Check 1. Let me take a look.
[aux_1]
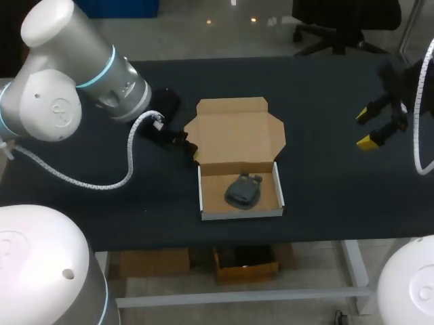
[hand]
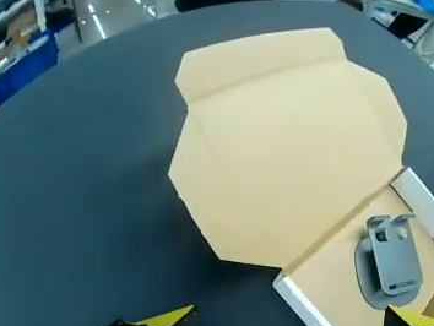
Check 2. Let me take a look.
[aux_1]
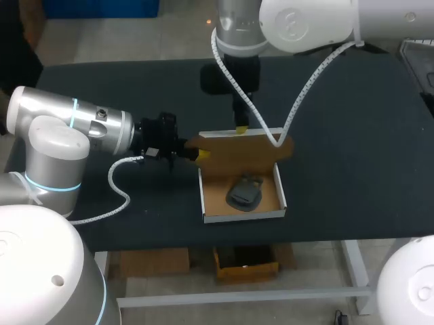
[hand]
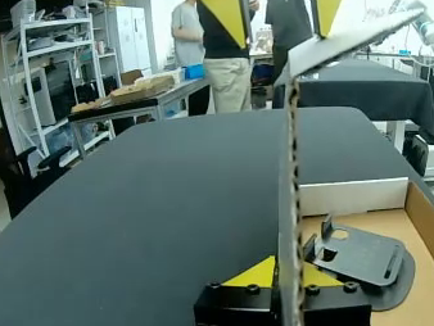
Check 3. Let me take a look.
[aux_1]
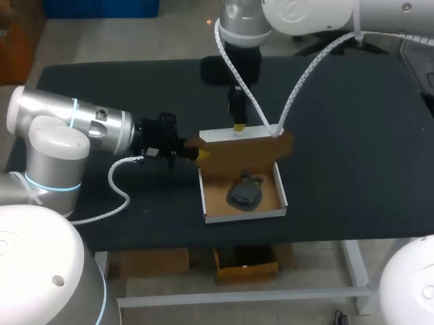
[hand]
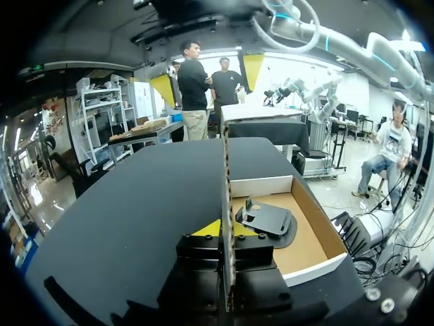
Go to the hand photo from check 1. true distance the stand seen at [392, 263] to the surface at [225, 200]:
0.19 m
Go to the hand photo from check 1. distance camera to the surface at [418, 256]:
0.21 m
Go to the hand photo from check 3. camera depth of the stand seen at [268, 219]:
0.23 m
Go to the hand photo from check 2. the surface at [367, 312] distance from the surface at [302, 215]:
0.23 m
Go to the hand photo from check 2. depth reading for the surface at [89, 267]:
0.28 m
